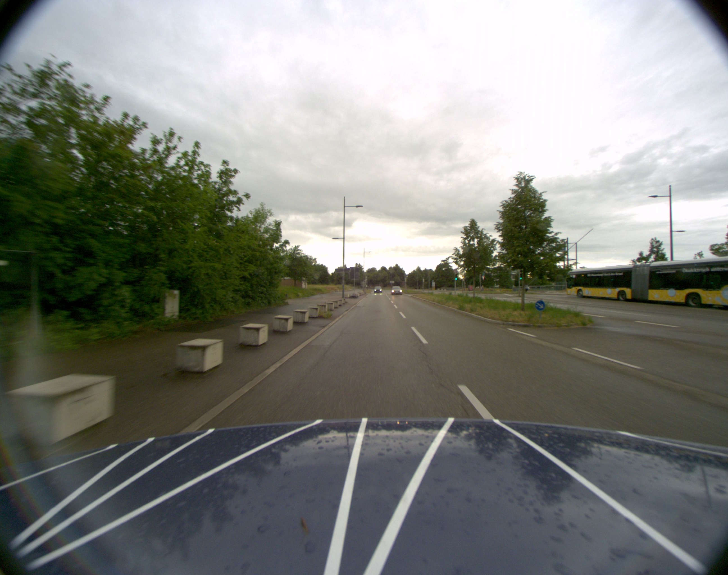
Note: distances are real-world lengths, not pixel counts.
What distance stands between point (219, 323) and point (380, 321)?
282 inches

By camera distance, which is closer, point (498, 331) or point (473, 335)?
point (473, 335)

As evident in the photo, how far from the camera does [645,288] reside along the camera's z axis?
69.7 feet

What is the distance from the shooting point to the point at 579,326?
975 centimetres

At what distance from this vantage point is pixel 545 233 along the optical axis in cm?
1173

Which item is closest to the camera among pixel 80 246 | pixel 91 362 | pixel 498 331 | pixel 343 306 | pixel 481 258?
pixel 91 362

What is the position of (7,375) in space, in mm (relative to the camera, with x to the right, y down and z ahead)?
(-6266, 1490, 4473)

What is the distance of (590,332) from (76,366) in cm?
1433

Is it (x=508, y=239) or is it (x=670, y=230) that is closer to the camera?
(x=508, y=239)

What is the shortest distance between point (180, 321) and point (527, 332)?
42.9ft

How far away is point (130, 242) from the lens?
840cm

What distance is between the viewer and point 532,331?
9.36 metres

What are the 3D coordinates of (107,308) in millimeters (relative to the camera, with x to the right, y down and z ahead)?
(-6877, 493, 6827)

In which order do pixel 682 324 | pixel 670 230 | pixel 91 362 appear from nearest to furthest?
pixel 91 362 → pixel 682 324 → pixel 670 230

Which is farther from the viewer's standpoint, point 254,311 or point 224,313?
point 254,311

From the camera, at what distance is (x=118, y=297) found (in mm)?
6828

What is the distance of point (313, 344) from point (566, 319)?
10.4 m

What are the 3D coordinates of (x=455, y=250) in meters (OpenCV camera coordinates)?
(7.53, -3.34, 21.34)

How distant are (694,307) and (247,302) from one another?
29.3m

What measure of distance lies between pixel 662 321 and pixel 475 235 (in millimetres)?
11354

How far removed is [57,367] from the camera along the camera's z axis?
4904 millimetres

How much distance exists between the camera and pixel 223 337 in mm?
7945

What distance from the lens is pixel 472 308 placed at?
52.0 feet
